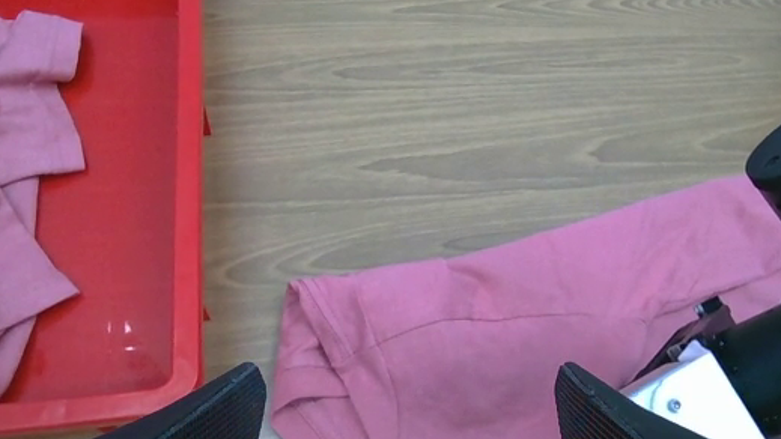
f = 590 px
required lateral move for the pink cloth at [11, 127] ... left
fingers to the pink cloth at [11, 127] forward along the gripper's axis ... 26 centimetres
